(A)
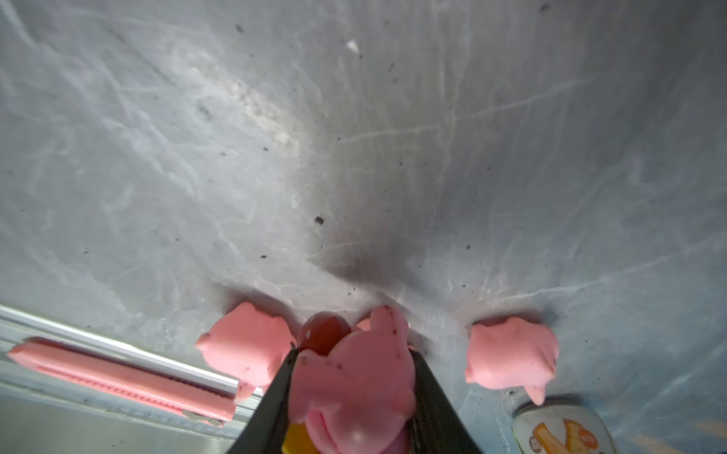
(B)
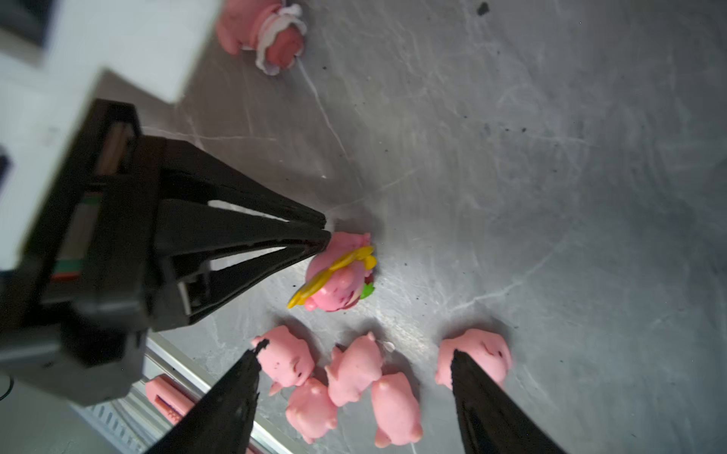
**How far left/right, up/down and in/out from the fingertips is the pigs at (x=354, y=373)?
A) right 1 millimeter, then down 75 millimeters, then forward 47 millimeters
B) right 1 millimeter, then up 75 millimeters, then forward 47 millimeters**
A)

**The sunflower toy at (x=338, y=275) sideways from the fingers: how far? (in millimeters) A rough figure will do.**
left 8 millimeters

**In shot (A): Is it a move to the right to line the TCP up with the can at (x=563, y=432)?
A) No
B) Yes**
B)

